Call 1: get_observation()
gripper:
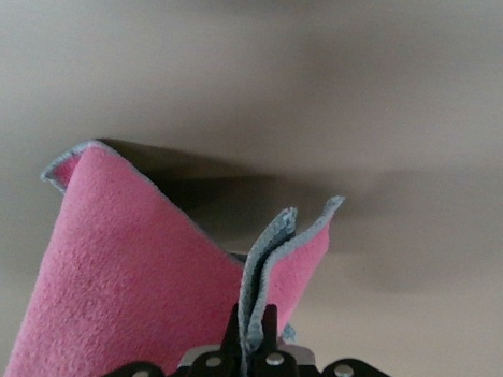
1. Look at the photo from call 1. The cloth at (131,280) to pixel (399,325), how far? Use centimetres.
17.5
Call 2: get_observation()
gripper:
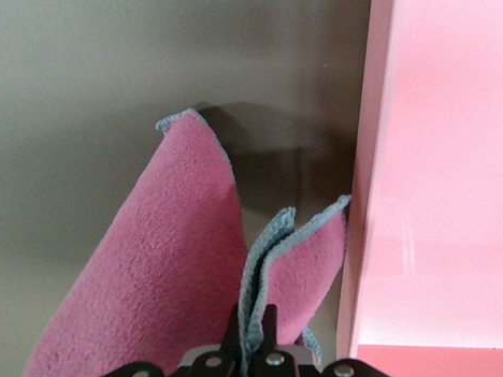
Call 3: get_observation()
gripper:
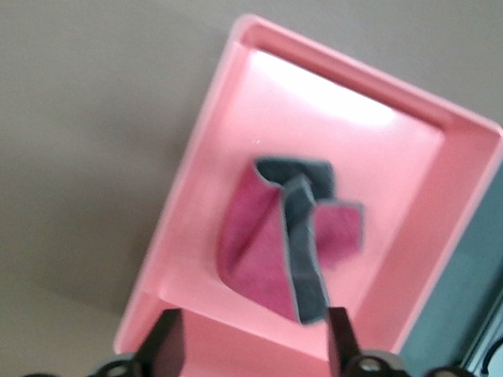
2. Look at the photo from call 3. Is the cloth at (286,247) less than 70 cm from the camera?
yes
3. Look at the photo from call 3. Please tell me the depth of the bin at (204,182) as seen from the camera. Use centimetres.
44.7
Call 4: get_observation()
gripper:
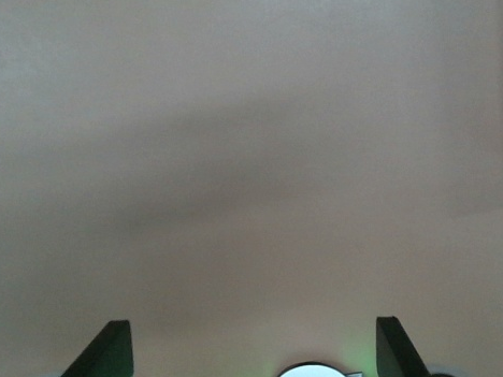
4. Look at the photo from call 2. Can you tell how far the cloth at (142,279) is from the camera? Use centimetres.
17.7
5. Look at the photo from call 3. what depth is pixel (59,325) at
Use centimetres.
49.9
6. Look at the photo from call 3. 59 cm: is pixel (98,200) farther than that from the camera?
no
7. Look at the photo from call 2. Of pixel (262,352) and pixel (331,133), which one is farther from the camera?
pixel (331,133)
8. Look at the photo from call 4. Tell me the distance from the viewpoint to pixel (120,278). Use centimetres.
68.4
